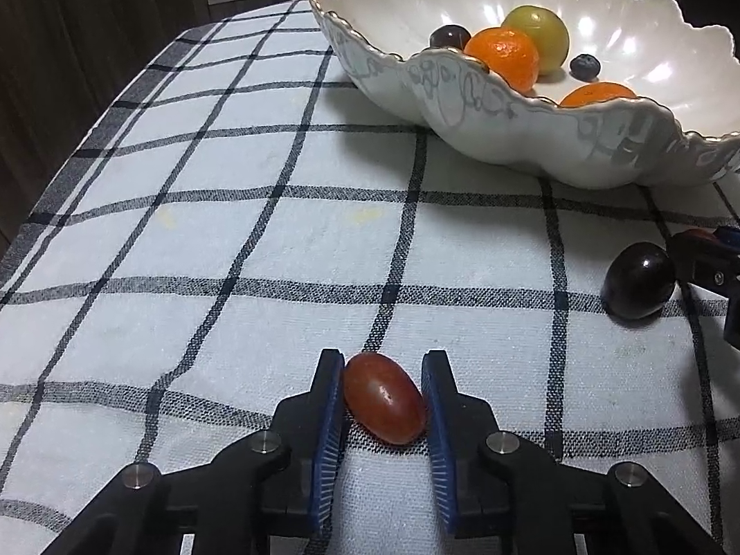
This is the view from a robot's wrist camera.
Could you tell me how far apart the checked cloth @ (243, 216) and the red oval fruit @ (381, 394) really are, in mm?
106 mm

Let me know the length of the red oval fruit @ (381, 394). In mm, please.
28 mm

checking depth order, the red oval fruit @ (381, 394) or the scalloped white bowl nearer the camera?
the red oval fruit

